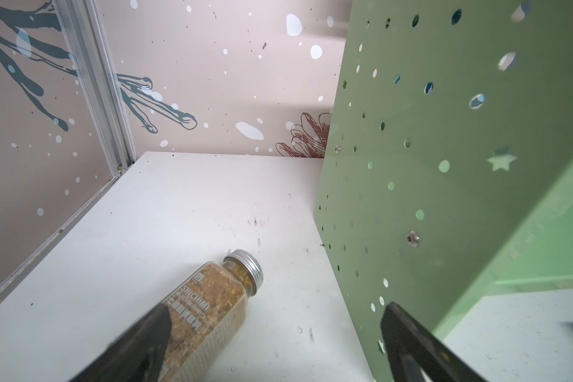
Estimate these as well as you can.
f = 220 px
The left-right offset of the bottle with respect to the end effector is 0.05 m left.
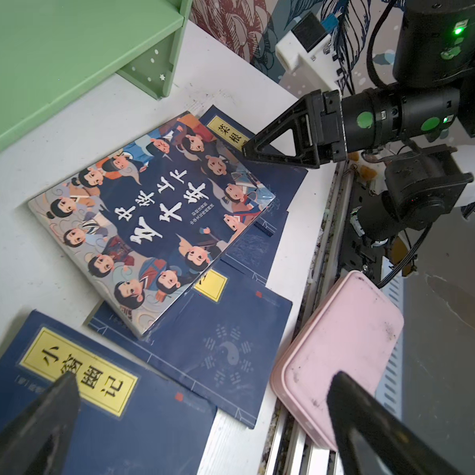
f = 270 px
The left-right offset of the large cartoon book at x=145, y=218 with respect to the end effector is 0.06 m left.
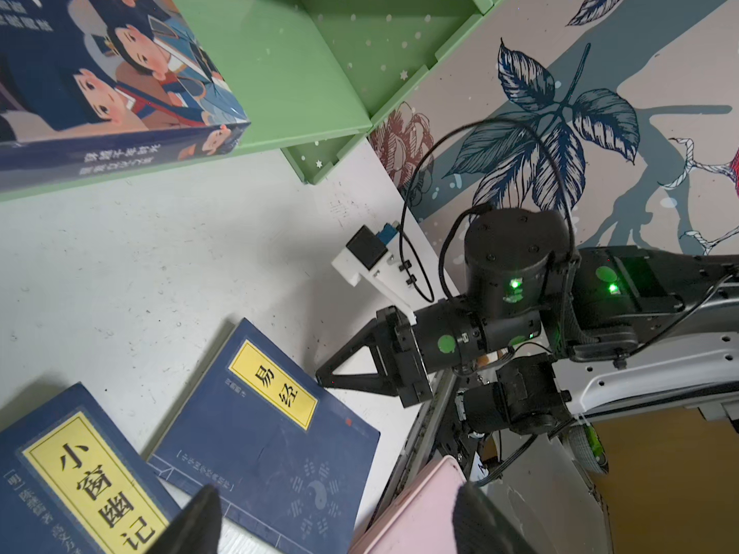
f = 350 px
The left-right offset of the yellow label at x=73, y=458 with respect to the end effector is 0.15 m left.
